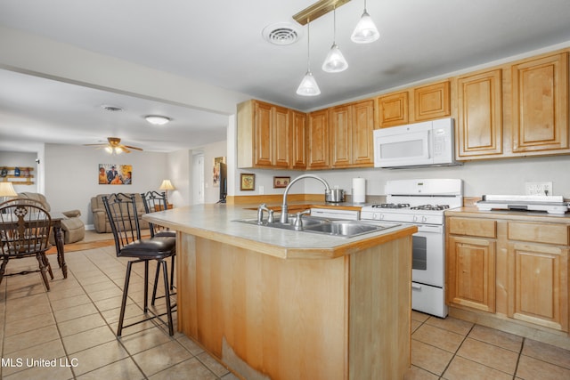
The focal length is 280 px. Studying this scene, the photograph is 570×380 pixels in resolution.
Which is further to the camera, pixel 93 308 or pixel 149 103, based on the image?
pixel 149 103

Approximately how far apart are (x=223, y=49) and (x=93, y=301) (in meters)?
2.65

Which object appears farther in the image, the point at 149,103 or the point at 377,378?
the point at 149,103

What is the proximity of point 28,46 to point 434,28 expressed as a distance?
3149mm

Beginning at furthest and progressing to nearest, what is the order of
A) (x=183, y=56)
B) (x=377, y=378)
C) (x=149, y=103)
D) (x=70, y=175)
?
1. (x=70, y=175)
2. (x=149, y=103)
3. (x=183, y=56)
4. (x=377, y=378)

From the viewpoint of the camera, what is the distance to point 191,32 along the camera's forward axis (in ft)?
7.38

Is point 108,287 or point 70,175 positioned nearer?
point 108,287

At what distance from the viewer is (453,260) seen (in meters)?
2.39

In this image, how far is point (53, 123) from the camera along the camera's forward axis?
4.98 metres

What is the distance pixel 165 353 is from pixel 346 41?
2687 millimetres

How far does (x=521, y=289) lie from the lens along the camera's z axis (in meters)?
2.09

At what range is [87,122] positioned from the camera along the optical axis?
196 inches

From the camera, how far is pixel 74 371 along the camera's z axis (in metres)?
1.69

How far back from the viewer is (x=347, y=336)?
114cm

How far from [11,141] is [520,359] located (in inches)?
378

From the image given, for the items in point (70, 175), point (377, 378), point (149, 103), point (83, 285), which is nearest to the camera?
point (377, 378)

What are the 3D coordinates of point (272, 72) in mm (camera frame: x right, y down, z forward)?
(-137, -1246, 3016)

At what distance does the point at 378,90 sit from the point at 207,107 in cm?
213

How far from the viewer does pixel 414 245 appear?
254 centimetres

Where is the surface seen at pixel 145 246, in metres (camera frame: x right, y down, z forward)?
(-0.97, 0.39, 1.98)

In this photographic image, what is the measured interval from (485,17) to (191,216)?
256 centimetres

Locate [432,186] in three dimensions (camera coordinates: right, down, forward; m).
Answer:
(1.60, -0.04, 3.09)

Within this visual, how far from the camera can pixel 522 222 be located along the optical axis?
2078 mm
